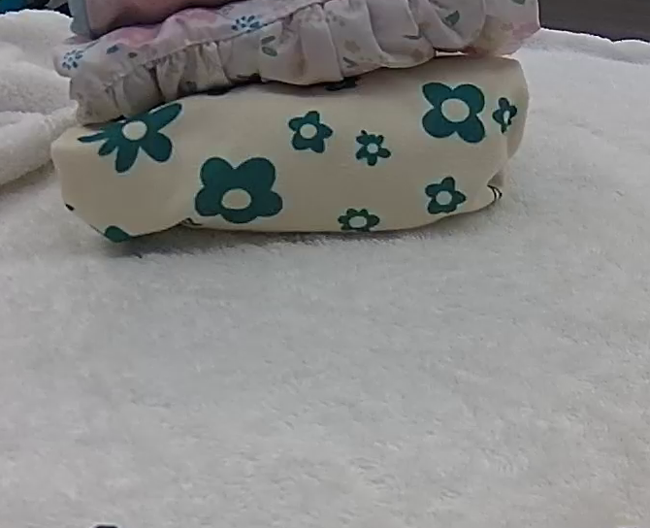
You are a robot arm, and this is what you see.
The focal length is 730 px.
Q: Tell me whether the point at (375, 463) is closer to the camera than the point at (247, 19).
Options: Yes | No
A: Yes
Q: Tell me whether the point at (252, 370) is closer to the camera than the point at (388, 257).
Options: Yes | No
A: Yes
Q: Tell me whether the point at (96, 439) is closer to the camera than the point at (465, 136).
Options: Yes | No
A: Yes
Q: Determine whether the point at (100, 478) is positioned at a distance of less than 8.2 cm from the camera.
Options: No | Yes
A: No
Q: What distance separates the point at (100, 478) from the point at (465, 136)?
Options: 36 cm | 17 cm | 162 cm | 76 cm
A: 17 cm
